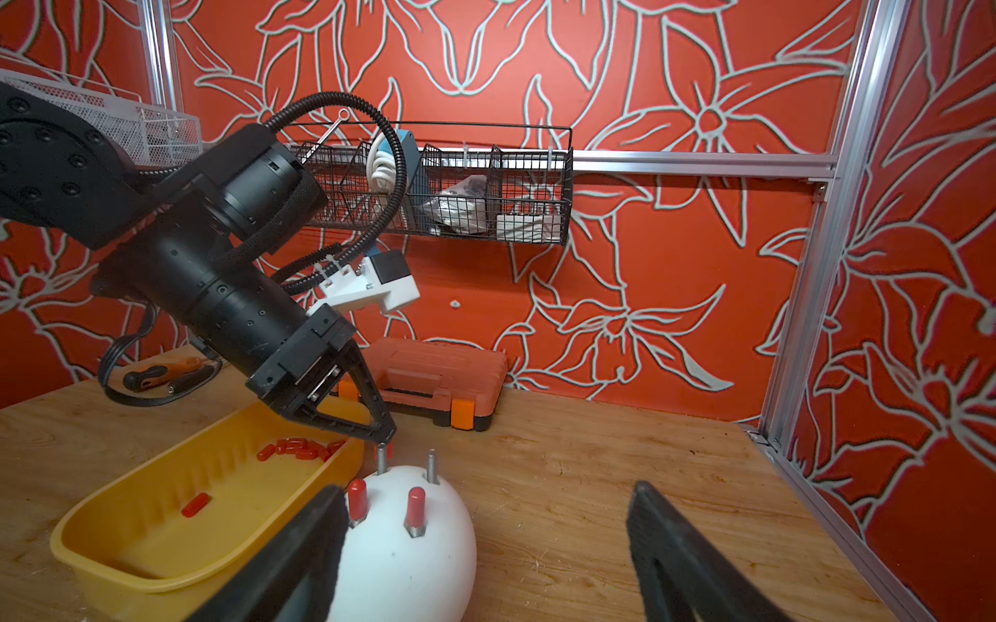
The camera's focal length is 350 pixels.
The gripper's remaining advance to be level with the yellow tray at (150, 560) is 11.9 centimetres.
With the gripper as reference, the yellow tray at (150, 560) sits to the left.
In the wrist camera frame, the gripper points at the yellow tray at (150, 560) by going down.
